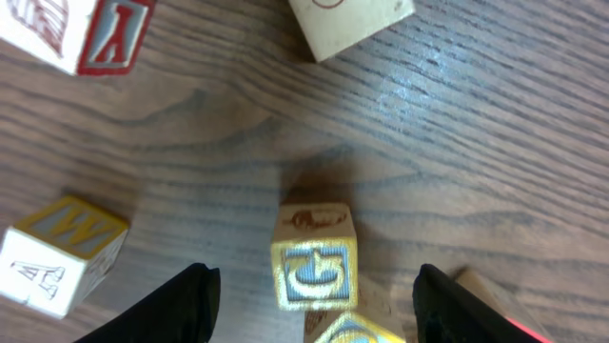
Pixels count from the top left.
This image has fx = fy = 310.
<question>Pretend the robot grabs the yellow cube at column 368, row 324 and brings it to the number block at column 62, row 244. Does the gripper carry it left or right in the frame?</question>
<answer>left</answer>
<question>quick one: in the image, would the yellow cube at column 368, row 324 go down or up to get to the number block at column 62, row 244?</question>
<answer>up</answer>
